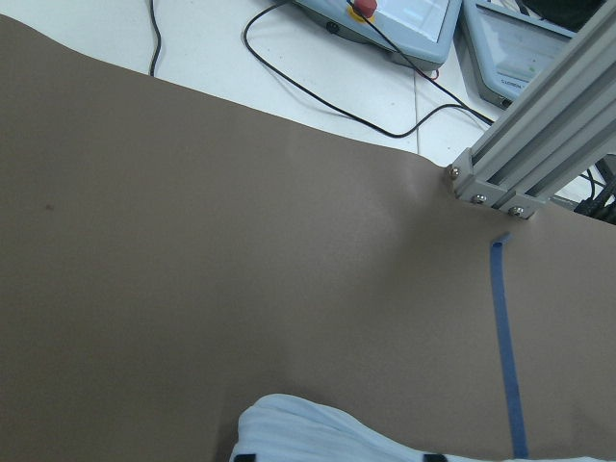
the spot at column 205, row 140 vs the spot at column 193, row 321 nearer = the spot at column 193, row 321
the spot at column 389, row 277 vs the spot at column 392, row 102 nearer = the spot at column 389, row 277
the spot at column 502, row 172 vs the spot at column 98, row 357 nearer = the spot at column 98, row 357
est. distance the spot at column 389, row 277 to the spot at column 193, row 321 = 12.1 cm
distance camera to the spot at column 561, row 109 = 25.5 cm
